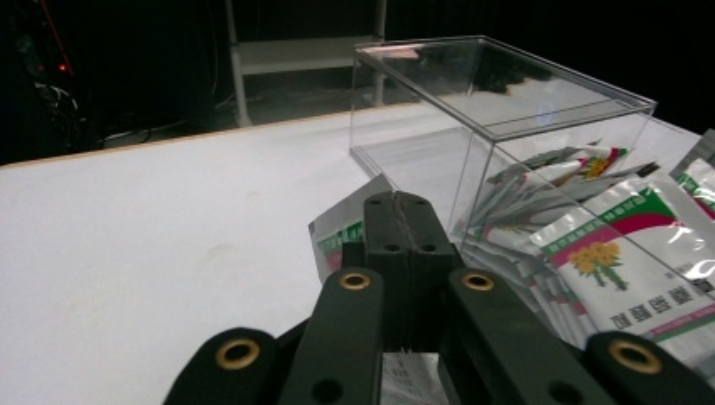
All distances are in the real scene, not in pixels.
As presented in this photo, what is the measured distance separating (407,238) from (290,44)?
185.3 centimetres

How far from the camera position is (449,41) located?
14.35 inches

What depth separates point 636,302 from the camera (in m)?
0.166

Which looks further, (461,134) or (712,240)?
(461,134)

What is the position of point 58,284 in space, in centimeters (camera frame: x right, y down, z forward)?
(-20.0, 5.4, 24.2)

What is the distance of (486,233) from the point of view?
25.0 centimetres

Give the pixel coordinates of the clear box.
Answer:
[506, 93]

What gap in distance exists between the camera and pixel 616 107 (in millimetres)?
258

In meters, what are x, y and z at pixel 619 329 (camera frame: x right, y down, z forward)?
(0.124, 0.060, 0.172)

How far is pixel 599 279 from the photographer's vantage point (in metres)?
0.179

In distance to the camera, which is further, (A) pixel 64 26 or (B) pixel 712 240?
(A) pixel 64 26

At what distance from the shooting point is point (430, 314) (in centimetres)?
8.2

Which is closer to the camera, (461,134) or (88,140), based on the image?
(461,134)

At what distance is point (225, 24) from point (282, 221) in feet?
5.295

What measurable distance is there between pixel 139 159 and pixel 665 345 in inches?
16.59

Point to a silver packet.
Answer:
[341, 242]

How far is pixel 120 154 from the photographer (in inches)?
14.56

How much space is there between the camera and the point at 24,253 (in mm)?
260

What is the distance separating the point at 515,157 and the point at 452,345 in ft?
0.565
